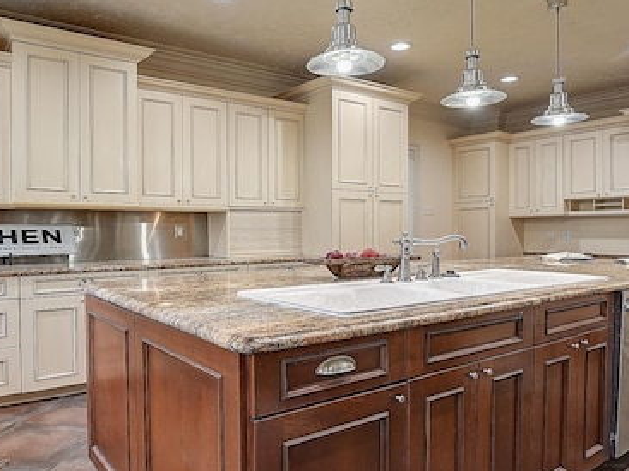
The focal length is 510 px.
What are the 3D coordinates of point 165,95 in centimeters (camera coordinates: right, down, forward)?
(-119, -111, 401)

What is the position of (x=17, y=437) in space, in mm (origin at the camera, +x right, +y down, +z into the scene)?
(-1597, 1087, 2644)

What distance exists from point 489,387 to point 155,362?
1.06m

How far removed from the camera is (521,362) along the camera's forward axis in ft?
5.92

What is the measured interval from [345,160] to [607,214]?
3.20m

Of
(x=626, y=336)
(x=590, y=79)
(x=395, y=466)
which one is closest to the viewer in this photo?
(x=395, y=466)

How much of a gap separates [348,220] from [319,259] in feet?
1.54

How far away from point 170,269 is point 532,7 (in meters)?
3.14

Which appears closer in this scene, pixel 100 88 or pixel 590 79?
pixel 100 88

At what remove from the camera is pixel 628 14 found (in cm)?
387

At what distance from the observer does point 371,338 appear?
1.34 meters

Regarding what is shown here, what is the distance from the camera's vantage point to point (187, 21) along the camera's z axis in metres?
3.77

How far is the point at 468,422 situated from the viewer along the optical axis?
1.62m

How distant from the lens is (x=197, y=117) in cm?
419

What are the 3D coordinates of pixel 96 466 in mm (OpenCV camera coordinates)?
(-918, 972, 2091)

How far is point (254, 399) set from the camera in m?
1.13

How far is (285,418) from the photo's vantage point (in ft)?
3.85

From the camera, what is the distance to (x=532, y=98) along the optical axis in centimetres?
634

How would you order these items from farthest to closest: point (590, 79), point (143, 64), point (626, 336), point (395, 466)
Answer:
1. point (590, 79)
2. point (143, 64)
3. point (626, 336)
4. point (395, 466)

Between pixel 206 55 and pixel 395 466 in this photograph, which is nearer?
pixel 395 466

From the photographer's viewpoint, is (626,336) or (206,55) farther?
(206,55)

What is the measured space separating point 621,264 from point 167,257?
10.9ft

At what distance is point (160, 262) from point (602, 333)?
2.87 meters
